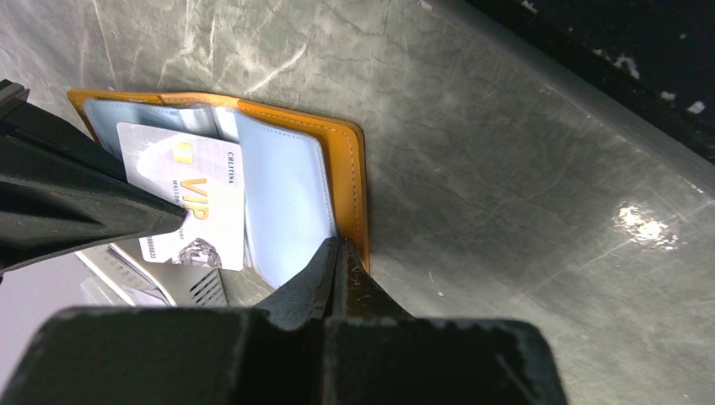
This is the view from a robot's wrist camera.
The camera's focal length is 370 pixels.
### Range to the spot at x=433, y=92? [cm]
About 9.7 cm.

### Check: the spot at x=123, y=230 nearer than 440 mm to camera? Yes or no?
yes

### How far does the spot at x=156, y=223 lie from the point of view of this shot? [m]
Close to 0.177 m.

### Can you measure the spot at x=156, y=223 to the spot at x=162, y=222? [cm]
About 0.3 cm, straight-line.

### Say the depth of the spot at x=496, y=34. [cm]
8.2 cm, roughly.

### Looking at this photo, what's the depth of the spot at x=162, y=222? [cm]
17.7 cm or so.

